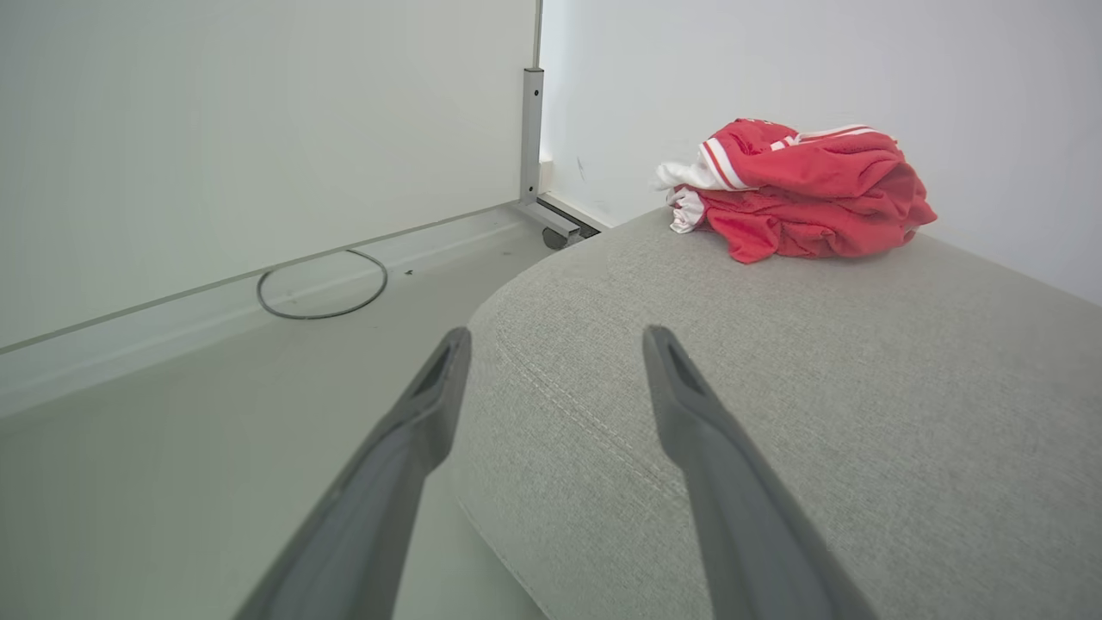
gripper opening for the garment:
12.0 cm
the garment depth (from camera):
33.0 cm
